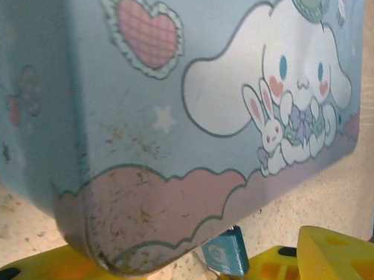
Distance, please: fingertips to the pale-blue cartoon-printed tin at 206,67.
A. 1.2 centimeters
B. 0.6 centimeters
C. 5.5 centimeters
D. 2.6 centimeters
C. 5.5 centimeters
